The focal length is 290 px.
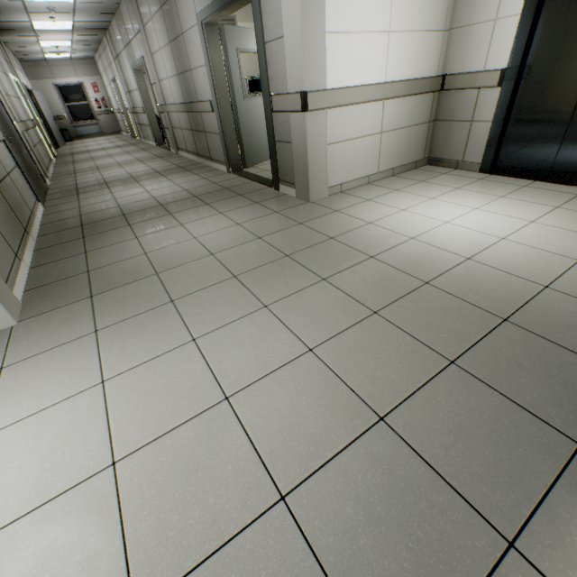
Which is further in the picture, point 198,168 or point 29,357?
point 198,168

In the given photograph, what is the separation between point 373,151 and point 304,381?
3503 millimetres

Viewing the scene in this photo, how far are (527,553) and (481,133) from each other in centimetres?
446

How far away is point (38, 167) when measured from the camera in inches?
220

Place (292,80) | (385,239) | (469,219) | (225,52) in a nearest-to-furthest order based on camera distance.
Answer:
(385,239)
(469,219)
(292,80)
(225,52)

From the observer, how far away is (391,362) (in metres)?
1.46

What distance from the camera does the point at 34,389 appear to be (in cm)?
154

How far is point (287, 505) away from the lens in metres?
1.00

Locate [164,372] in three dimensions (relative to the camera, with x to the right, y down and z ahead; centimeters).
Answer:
(-66, 45, 155)

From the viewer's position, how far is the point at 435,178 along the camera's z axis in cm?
393

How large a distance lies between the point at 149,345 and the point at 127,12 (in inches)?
364

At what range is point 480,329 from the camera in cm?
159

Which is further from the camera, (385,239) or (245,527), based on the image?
(385,239)

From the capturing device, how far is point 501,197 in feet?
10.3

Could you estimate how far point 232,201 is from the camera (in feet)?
12.9

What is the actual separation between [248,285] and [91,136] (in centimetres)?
1868

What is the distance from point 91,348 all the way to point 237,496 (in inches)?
51.3

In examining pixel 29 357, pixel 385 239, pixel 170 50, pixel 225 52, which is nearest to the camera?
pixel 29 357

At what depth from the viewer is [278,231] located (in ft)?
9.71

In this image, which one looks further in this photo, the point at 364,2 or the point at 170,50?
the point at 170,50

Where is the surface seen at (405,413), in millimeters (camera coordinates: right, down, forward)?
(501, 536, 1237)

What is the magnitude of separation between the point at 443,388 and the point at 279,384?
756mm

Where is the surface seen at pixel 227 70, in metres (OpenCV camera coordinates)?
(-0.97, -3.47, 4.59)
